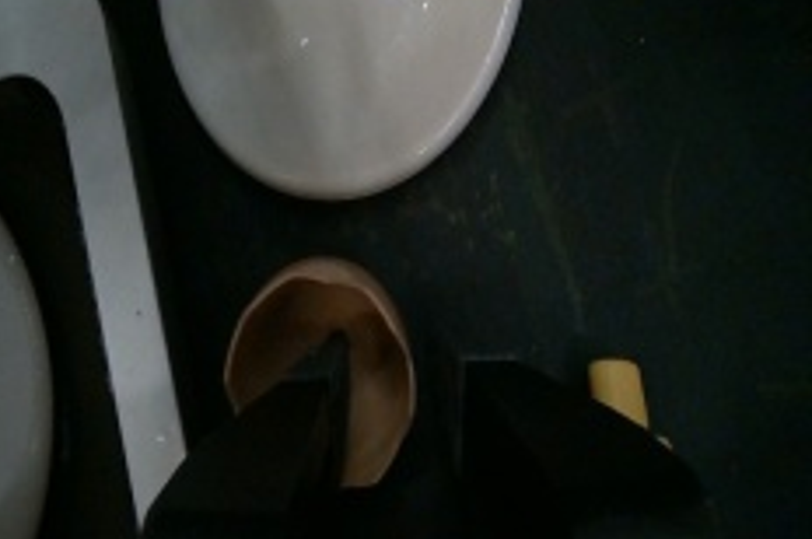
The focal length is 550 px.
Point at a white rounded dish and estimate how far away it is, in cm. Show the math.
Position in the image: (337, 12)
Edge pixels: (162, 19), (516, 19)
Size in pixels = 516 - 162 = 354 px
Physical size ≈ 9.4 cm
Depth = focal length · physical size / size in pixels = 550 · 9.4 / 354 = 14.6 cm
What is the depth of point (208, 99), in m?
0.15
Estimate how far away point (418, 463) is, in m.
0.14
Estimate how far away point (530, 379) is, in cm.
10.6
